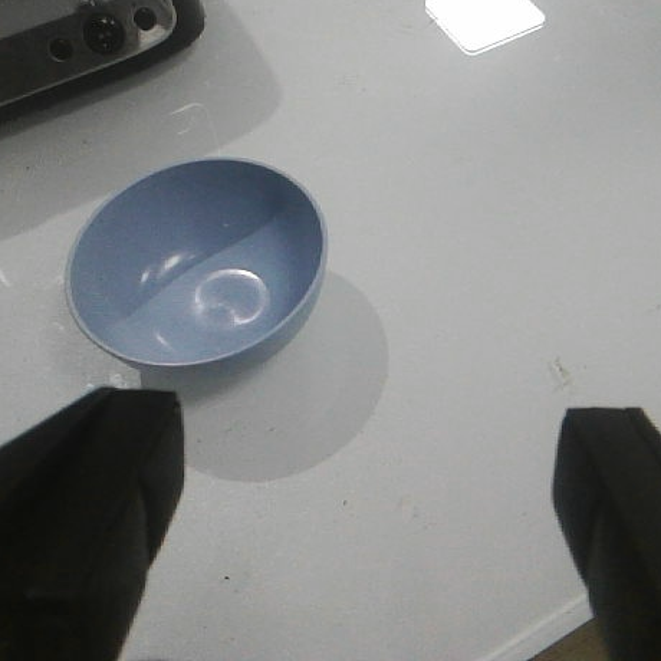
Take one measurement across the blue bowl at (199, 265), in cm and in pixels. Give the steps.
Real size ≈ 13.2 cm
Opposite edges: (69, 262), (324, 262)
Apparent size = 324 - 69 = 255 px
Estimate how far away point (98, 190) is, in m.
0.474
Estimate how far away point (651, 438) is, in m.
0.098
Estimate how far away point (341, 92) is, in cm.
51.5
